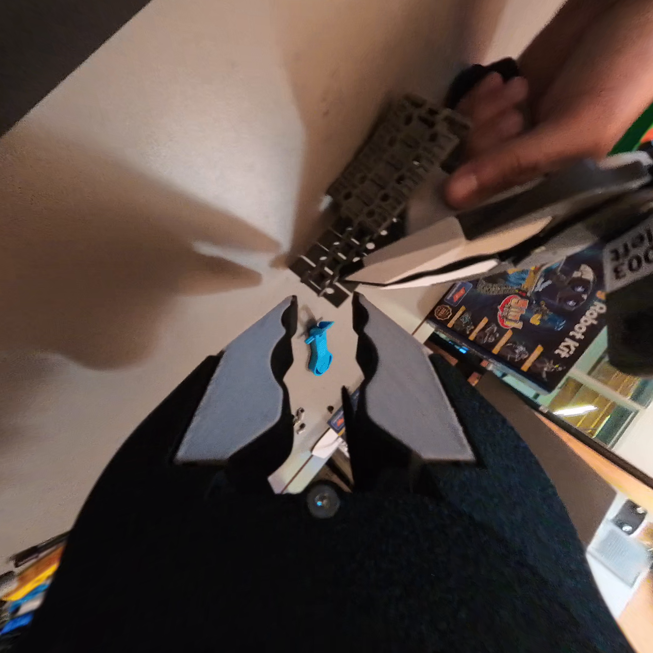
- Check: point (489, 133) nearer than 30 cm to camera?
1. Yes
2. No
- 1.
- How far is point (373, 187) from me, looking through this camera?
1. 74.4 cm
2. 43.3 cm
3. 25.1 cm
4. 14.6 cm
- 4.
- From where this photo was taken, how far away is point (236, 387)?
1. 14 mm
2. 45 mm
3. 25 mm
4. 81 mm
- 4.
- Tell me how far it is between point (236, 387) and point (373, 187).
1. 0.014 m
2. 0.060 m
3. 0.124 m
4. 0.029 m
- 3.
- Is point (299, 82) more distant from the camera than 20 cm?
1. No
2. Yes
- 1.
